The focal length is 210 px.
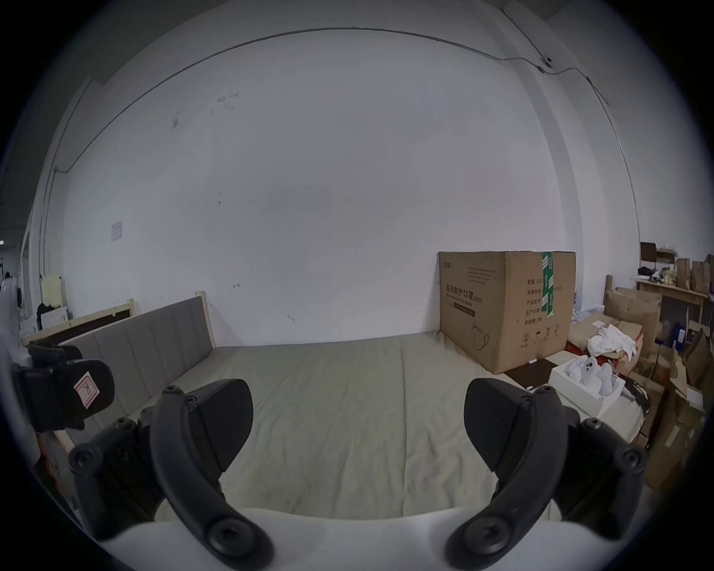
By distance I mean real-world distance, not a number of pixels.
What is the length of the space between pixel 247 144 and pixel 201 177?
39.0cm

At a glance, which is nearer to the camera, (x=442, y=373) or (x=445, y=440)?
(x=445, y=440)

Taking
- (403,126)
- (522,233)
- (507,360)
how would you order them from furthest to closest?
(522,233) > (403,126) > (507,360)

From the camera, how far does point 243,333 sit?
3.965ft

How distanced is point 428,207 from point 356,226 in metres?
0.462

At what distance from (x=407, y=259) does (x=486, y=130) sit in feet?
4.033

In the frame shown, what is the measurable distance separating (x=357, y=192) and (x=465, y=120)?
1035 mm

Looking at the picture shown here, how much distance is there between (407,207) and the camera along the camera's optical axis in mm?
1174

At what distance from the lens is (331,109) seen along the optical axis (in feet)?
3.461

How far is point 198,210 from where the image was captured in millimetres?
1086

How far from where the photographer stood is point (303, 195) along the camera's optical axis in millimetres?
1129

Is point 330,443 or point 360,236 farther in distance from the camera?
point 360,236

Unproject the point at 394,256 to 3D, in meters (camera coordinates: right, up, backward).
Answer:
(0.216, 0.173, -1.211)

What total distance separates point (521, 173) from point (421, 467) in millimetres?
1910

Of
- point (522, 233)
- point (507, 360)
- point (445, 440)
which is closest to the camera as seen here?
point (445, 440)

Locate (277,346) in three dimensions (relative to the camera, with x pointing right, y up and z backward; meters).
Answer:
(-0.485, -0.367, -1.194)

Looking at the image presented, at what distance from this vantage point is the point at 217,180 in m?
1.070

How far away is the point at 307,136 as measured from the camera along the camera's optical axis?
1.075m

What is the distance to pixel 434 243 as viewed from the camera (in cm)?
121.5

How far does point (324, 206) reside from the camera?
114.6cm

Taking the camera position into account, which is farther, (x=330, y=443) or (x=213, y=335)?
(x=213, y=335)

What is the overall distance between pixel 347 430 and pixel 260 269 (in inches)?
39.12

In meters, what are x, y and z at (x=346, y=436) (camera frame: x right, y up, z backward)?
(-0.031, -0.425, -0.500)
